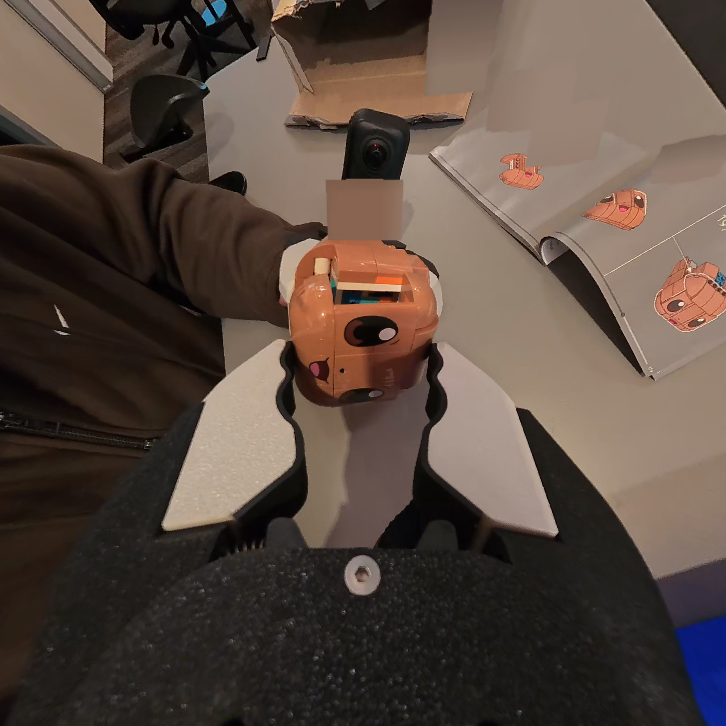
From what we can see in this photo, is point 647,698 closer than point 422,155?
Yes

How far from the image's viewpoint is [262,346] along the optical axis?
1.243ft

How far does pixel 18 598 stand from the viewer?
19.5 centimetres

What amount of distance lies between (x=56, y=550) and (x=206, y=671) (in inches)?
10.98

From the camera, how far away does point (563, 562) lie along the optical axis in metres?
0.056

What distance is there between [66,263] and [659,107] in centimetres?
57.3

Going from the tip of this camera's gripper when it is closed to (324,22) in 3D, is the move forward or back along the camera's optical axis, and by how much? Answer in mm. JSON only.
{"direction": "forward", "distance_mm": 319}

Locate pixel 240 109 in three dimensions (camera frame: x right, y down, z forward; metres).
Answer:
(-0.196, -0.406, 0.487)

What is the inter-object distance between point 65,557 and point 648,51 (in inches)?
26.79

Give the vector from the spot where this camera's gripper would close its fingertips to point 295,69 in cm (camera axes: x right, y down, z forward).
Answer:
(-9.2, -39.5, 27.4)

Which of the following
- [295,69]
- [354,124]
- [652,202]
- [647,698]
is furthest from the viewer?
[295,69]

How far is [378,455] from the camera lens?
31.0 centimetres

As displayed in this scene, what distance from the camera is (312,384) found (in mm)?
135

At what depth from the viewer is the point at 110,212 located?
312mm

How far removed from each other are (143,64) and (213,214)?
3062mm

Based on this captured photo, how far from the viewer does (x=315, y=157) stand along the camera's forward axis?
0.417 m

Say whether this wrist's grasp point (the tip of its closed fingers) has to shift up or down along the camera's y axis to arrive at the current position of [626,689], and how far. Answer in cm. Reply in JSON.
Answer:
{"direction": "down", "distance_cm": 5.1}

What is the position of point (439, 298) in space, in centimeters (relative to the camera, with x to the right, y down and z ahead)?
(4.4, -3.7, 17.5)

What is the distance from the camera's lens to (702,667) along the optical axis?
0.610ft

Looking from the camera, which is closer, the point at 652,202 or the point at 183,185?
the point at 652,202

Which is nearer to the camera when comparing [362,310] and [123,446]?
[362,310]

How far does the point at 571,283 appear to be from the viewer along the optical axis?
0.943ft

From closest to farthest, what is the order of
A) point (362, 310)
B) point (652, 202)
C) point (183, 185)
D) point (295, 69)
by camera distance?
point (362, 310), point (652, 202), point (183, 185), point (295, 69)

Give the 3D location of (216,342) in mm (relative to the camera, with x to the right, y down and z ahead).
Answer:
(-194, -28, 404)

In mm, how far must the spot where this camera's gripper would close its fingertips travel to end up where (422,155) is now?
334

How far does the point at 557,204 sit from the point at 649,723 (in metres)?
0.361

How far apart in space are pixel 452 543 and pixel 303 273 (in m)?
0.110
